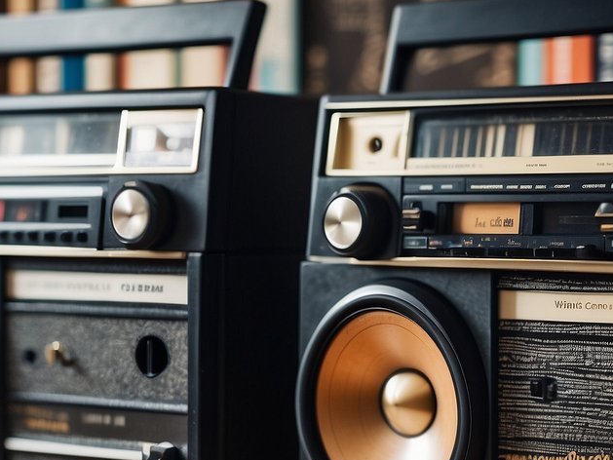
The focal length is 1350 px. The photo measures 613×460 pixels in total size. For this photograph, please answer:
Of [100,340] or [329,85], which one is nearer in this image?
[100,340]

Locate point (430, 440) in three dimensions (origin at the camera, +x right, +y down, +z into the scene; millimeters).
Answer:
(87, 148, 938)

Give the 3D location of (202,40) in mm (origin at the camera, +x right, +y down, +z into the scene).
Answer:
(-84, -153, 1099)

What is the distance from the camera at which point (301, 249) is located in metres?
1.09

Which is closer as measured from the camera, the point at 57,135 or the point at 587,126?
the point at 587,126

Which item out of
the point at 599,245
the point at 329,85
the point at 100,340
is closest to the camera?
the point at 599,245

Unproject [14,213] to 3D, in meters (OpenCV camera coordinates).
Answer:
(-0.24, -0.01, 1.10)

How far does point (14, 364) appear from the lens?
1.11 metres

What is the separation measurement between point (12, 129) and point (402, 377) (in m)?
0.40

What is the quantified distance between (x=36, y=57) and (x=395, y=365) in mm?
455

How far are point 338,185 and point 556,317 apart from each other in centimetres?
19

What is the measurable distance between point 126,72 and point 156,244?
1.37 feet

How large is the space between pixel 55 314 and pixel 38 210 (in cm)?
8

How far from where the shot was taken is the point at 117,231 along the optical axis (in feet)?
3.37

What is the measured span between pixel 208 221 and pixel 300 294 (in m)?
0.09

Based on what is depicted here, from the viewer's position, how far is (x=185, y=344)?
1.02 m

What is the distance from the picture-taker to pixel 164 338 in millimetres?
1032

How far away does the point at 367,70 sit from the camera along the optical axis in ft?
4.31

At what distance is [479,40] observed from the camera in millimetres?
1014

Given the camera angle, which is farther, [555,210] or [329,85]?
[329,85]

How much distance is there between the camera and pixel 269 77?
1333mm

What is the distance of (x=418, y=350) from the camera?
3.07ft

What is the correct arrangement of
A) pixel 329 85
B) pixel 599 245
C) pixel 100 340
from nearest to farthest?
pixel 599 245
pixel 100 340
pixel 329 85
